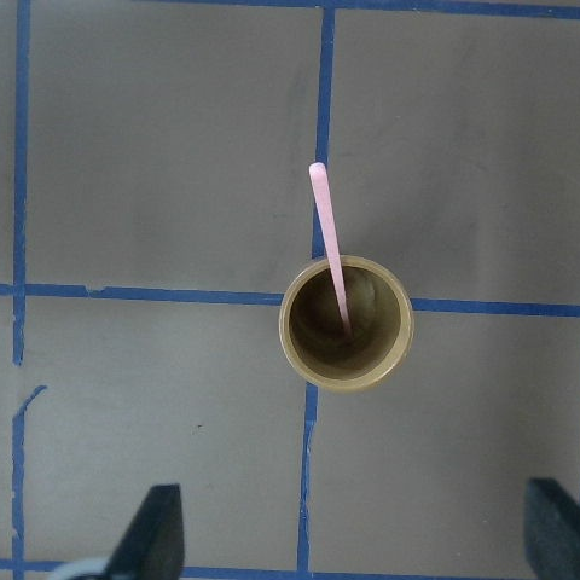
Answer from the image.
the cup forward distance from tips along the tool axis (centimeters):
23.2
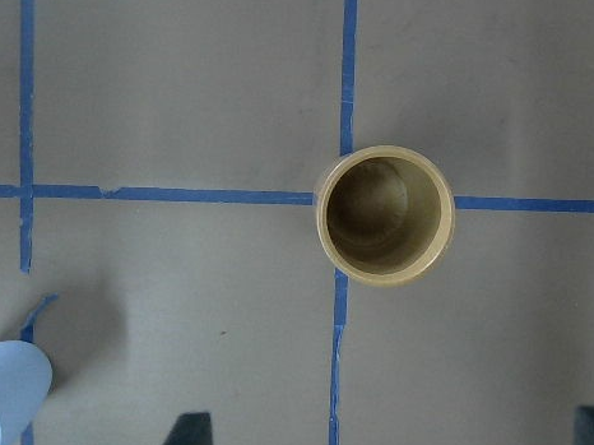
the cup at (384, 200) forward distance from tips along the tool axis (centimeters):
30.4
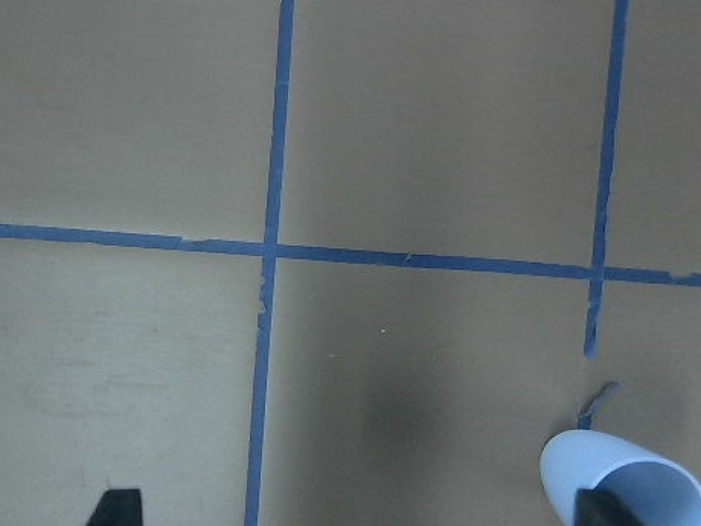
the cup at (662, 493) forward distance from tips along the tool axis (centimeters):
30.5
